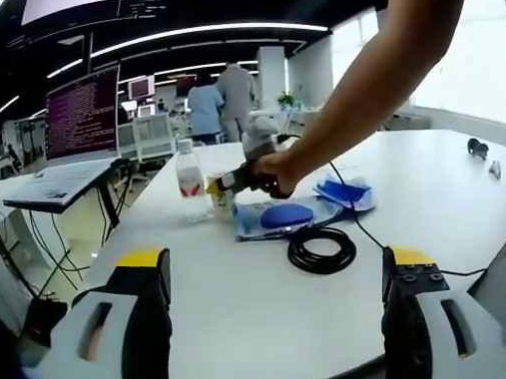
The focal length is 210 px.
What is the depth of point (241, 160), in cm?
87.7
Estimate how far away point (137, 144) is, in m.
2.233
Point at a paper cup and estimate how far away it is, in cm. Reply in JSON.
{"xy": [224, 195], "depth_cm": 44.4}
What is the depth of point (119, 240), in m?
0.346
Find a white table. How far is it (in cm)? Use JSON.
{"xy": [240, 314], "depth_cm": 21.6}
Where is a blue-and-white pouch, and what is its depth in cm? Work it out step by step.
Pixel: (280, 217)
Opposite edges: (235, 223), (341, 212)
Apparent size = √((341 - 235)² + (223 - 212)²) = 107 px
Actual size ≈ 21.5 cm
Depth = focal length × actual size / apparent size = 210 × 21.5 / 107 = 42.2 cm
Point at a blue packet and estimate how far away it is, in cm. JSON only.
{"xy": [346, 193], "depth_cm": 44.7}
